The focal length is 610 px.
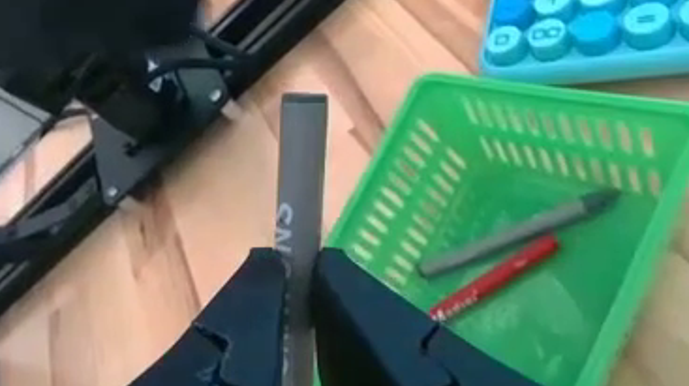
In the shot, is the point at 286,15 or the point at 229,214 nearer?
the point at 229,214

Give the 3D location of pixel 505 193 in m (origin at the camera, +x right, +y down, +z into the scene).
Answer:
(0.072, 0.000, 0.295)

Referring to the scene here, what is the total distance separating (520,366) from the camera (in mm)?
258

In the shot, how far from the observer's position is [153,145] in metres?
0.438

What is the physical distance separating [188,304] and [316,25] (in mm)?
213

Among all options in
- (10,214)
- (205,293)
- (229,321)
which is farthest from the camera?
(10,214)

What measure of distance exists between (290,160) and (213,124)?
1.179 ft

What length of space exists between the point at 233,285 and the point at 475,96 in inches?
7.90

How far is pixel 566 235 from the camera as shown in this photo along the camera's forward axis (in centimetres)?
27.3

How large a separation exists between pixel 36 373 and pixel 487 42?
14.89 inches

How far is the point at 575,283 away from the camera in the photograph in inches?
10.32

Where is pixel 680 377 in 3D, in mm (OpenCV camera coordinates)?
(114, 64, 234)

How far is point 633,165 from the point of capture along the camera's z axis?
0.249m

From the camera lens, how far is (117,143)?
18.10 inches

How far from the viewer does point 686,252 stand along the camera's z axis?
251mm

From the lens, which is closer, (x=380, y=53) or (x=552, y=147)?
(x=552, y=147)

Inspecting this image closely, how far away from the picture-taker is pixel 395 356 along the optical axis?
7.1 cm
